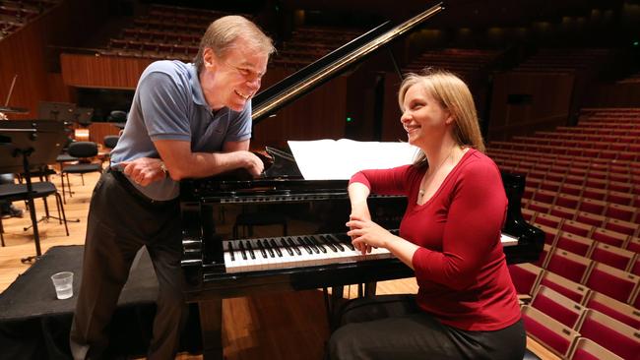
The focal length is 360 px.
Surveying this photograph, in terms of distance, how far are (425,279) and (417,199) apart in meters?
0.30

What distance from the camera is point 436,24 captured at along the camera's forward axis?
15734 millimetres

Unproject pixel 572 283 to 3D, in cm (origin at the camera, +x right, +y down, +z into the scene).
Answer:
(182, 75, 263)

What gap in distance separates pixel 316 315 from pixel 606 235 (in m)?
3.08

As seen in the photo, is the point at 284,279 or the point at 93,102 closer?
the point at 284,279

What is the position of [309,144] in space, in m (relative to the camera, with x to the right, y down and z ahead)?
(-0.06, -0.21, 2.11)

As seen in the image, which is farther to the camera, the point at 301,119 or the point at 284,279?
the point at 301,119

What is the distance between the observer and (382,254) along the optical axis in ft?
5.05

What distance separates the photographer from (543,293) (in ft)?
8.22

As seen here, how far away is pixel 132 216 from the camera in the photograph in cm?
155

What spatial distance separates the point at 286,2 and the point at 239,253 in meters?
13.6

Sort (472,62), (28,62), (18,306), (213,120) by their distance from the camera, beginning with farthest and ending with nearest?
(472,62), (28,62), (18,306), (213,120)

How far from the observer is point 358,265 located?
4.89 ft

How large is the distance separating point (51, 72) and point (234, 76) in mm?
10147

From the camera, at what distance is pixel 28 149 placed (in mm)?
2770

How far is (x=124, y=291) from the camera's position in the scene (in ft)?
6.70

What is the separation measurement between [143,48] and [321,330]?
374 inches

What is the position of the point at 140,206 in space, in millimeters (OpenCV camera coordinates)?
(-763, 111, 1549)

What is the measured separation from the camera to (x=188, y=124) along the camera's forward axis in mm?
1403

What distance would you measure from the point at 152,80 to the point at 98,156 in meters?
6.51

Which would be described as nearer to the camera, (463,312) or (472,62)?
(463,312)

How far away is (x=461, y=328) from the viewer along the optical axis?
3.89ft

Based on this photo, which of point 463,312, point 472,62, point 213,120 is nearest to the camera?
point 463,312
